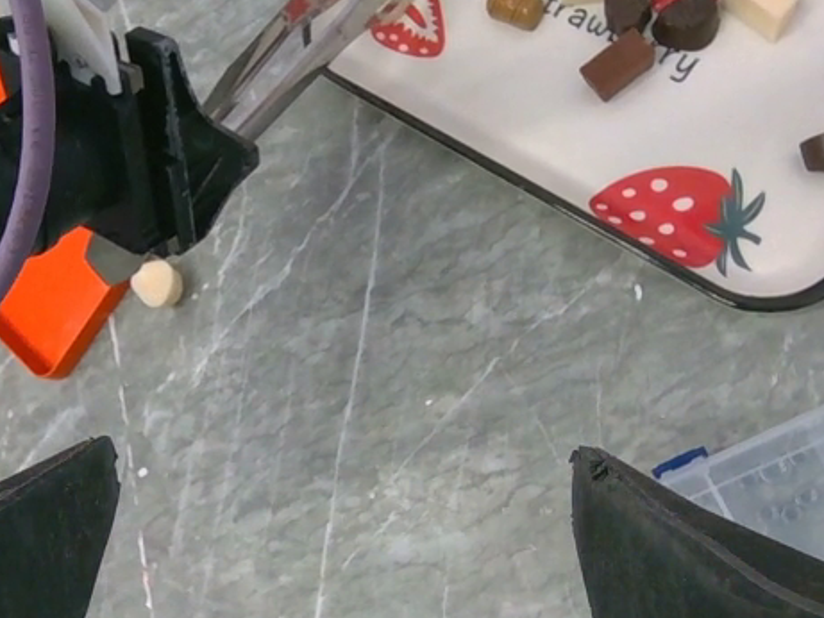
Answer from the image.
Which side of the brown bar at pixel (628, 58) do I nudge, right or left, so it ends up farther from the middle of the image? Left.
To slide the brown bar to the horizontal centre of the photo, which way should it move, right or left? Left.
